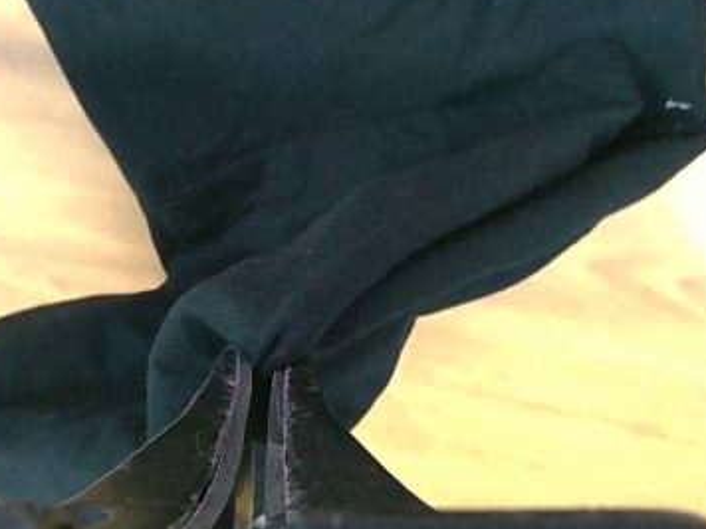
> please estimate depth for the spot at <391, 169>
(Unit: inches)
12.1
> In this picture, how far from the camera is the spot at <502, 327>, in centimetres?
34.2
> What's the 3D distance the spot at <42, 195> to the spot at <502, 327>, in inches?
8.7
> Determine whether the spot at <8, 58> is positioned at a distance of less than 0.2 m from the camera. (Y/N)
N
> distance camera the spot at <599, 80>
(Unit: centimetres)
28.1
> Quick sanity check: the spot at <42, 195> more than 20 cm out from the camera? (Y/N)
Y
